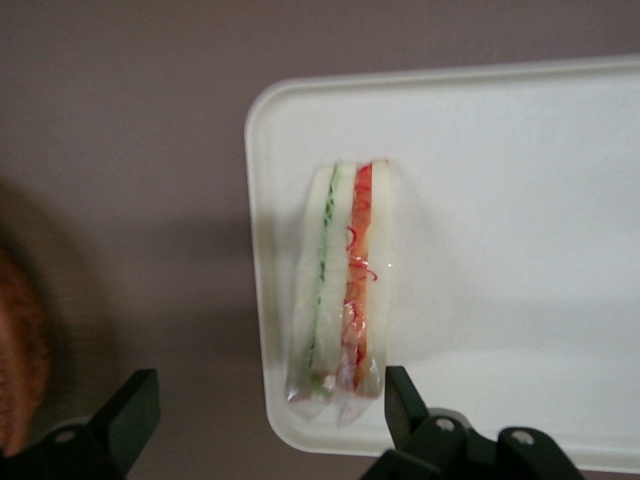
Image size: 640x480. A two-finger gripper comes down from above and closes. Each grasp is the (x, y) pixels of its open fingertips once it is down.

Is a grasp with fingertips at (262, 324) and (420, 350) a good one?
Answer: Yes

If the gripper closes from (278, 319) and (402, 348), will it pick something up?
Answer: Yes

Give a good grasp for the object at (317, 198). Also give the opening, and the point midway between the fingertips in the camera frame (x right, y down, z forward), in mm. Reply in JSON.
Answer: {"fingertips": [[261, 327], [422, 324]], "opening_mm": 89, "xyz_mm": [9, 44, 213]}

